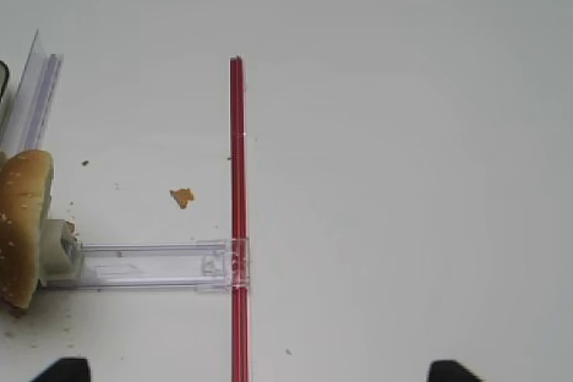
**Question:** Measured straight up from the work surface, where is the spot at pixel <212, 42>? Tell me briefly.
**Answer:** Its height is 0 mm.

